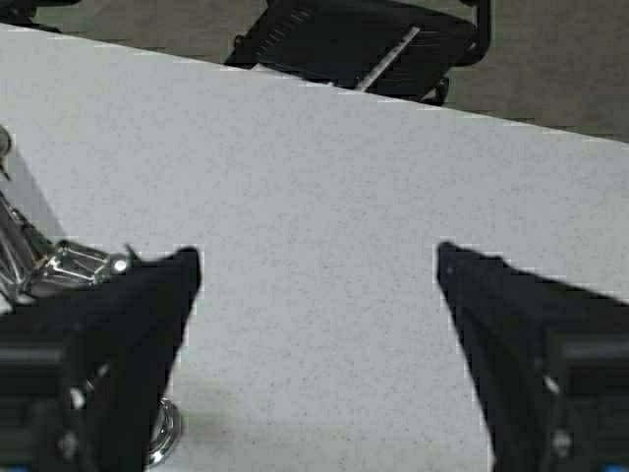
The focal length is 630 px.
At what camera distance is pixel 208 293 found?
524mm

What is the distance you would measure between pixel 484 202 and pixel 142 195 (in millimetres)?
323

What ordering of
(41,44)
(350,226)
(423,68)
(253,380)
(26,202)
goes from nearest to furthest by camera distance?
(26,202) < (253,380) < (350,226) < (41,44) < (423,68)

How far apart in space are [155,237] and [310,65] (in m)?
0.811

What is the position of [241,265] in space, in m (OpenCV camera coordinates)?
(-0.086, 0.038, 0.543)

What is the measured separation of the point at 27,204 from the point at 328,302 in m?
0.281

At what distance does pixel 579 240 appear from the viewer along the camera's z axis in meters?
0.538

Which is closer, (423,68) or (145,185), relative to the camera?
(145,185)

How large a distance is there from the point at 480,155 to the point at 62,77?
19.85 inches

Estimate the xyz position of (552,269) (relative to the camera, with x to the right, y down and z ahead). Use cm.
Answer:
(17.3, 4.1, 51.9)

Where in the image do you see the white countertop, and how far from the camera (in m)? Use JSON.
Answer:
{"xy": [324, 177], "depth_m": 0.612}

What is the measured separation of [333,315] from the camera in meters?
0.502

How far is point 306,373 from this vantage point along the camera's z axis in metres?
0.468

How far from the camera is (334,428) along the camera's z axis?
1.437 feet

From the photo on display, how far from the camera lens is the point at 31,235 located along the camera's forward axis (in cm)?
27.8

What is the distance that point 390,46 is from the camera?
133.9 centimetres

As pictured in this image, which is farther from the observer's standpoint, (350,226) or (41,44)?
(41,44)

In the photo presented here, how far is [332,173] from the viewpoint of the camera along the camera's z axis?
61.4 centimetres
